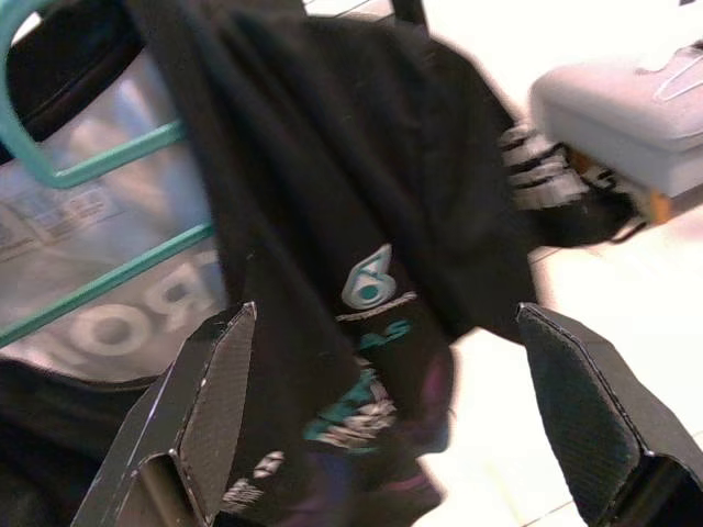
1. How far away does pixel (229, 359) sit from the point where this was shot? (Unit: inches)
roughly 3.6 inches
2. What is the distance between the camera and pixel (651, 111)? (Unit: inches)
roughly 35.1 inches
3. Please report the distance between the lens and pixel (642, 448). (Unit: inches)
roughly 2.6 inches
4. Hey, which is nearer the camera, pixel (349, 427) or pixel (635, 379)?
pixel (635, 379)
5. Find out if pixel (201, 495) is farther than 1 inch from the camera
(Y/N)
Y
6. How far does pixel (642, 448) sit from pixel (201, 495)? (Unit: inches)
roughly 2.8 inches
